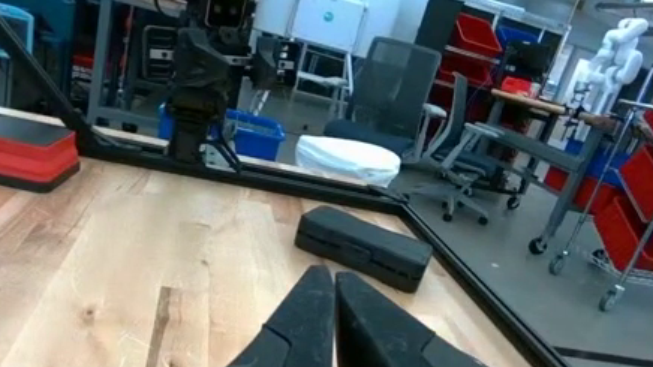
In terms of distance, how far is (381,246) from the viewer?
56.3 cm

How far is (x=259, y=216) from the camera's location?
2.155 feet

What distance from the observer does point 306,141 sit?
1928mm

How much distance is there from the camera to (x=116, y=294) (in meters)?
0.397

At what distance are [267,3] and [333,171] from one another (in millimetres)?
3078

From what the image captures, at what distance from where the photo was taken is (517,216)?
4269mm

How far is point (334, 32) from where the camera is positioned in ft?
15.319

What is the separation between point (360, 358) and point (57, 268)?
40.8 centimetres

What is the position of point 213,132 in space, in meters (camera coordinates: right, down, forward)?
(-0.179, -0.080, 0.756)

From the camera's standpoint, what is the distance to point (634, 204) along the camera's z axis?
282.6 centimetres

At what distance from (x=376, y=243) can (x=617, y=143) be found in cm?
305.3

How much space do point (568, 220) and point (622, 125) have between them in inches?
30.60

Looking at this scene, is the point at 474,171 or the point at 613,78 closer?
the point at 613,78

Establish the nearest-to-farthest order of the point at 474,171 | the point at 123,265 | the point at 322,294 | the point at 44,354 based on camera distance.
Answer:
1. the point at 322,294
2. the point at 44,354
3. the point at 123,265
4. the point at 474,171

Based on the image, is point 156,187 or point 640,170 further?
point 640,170

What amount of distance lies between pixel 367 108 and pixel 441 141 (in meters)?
0.608

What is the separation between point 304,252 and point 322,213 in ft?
0.199

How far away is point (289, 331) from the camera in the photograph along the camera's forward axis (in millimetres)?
73

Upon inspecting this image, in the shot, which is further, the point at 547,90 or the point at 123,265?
the point at 547,90

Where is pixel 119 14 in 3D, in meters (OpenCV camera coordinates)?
(-1.078, -0.876, 2.467)

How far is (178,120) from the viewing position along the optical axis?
0.715 metres

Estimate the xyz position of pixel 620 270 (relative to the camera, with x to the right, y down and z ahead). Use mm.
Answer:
(1636, 489, 2808)

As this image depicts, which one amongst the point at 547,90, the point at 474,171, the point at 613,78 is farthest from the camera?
the point at 547,90
